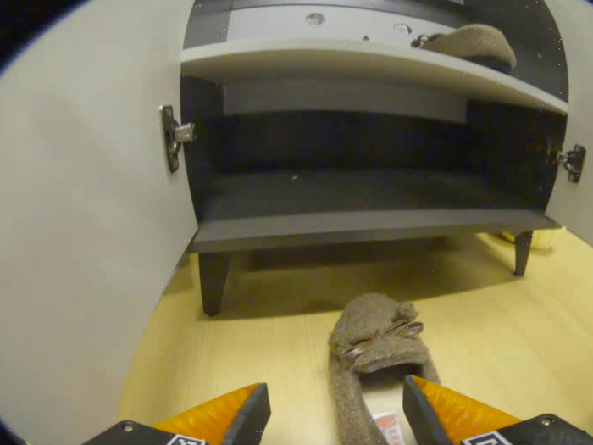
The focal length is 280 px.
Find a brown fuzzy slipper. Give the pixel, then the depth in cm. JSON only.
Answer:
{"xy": [372, 383], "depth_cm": 21.1}

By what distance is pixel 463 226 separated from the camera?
261 mm

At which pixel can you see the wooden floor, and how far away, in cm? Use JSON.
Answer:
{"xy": [550, 332], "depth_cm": 21.8}

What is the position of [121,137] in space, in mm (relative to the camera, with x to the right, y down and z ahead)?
(-114, -65, 140)

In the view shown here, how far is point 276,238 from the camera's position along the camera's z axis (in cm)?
25.9

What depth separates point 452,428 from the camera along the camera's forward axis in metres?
0.066

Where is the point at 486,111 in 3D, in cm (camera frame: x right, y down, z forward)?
(36.0, -26.6, 39.7)

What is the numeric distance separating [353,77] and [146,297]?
1.396 ft

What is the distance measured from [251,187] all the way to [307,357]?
269mm

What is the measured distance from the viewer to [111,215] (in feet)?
0.452

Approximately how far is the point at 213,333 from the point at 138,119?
27.3 cm

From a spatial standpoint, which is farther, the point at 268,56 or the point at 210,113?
the point at 210,113

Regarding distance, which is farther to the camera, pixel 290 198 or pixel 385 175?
pixel 385 175

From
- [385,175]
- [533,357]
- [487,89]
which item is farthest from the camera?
[385,175]

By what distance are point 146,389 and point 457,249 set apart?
0.531 meters

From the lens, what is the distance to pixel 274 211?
1.013 feet

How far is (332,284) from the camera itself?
0.368 metres

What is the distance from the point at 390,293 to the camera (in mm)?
338

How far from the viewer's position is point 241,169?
47.8 centimetres
